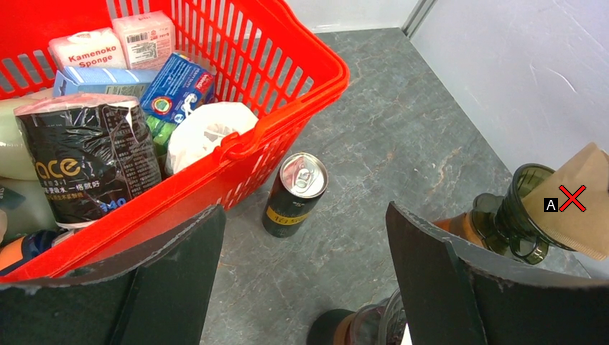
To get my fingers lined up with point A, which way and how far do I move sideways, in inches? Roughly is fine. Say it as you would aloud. right ten inches
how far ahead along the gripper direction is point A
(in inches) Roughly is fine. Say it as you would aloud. three inches
